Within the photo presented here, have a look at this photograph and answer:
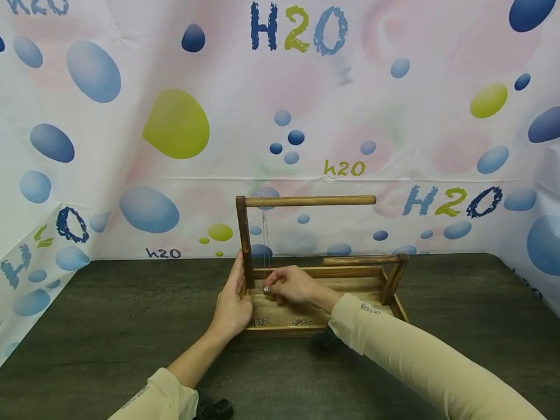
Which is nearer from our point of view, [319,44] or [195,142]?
[319,44]

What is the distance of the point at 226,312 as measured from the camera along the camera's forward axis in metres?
0.444

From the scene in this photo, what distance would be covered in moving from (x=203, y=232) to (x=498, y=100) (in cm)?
60.8

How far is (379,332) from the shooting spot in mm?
359

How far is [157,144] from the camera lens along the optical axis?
1.577ft

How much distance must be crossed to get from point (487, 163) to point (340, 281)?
0.386 metres

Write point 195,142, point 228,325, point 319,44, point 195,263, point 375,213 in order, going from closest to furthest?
1. point 319,44
2. point 228,325
3. point 195,142
4. point 375,213
5. point 195,263

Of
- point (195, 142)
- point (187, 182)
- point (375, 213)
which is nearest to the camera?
point (195, 142)

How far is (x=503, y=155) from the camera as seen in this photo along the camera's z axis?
512 millimetres

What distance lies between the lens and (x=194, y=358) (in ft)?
1.242

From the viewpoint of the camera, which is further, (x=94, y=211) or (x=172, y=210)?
(x=172, y=210)

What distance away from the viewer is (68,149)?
1.465 feet

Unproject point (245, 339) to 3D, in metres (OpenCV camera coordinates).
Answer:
(-0.061, 0.255, 0.488)

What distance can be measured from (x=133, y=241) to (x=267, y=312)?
0.352 metres

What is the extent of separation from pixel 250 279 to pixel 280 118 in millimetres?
355

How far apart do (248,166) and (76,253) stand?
0.409 m

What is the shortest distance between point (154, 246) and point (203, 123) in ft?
1.154

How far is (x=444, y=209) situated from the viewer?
0.587 m

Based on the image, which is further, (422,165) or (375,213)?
(375,213)

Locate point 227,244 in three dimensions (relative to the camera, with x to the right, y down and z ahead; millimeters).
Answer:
(-124, 91, 645)

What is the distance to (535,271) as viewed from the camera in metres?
0.575

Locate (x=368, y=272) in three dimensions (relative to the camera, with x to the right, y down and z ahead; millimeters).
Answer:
(193, 152, 598)

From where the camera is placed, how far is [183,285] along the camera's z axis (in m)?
0.602
